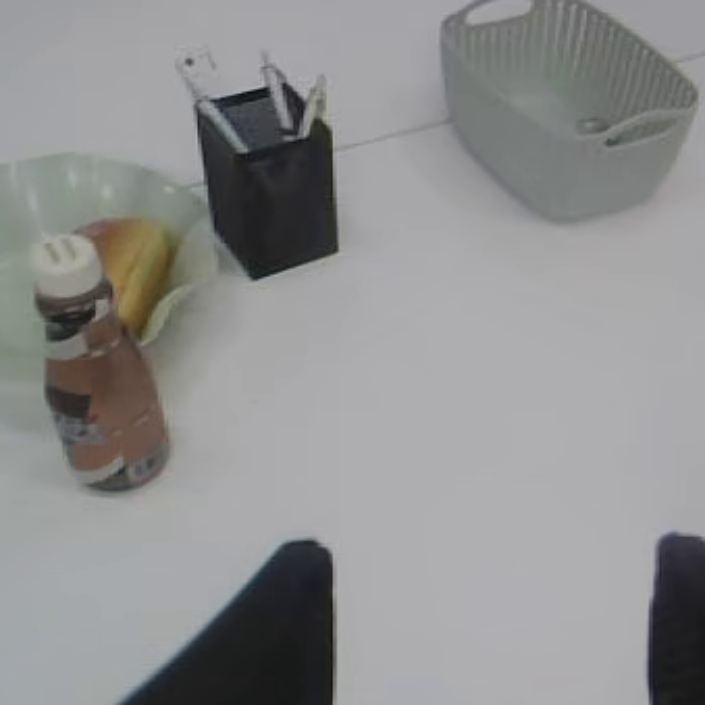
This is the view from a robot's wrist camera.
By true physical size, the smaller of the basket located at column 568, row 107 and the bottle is the bottle.
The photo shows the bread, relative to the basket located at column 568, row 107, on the left.
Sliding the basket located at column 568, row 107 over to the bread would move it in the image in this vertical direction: down.
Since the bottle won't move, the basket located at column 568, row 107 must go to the left in the image to meet it.
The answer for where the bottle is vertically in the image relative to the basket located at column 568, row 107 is down.
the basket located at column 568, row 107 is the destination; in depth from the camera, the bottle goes farther
